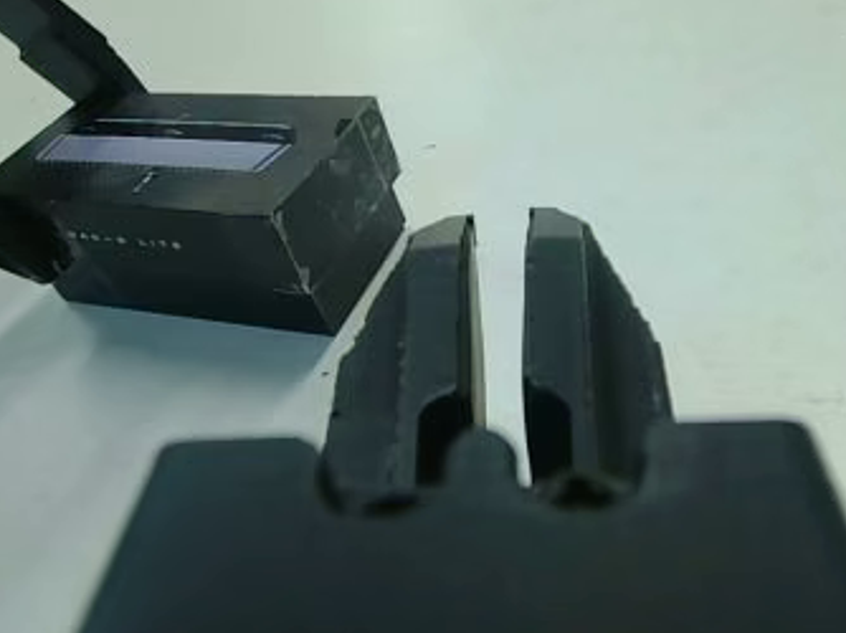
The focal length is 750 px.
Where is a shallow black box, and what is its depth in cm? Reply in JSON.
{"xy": [249, 208], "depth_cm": 18.7}
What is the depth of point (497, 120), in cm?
27.2
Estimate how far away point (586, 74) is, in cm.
28.4
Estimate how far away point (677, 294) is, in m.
0.190
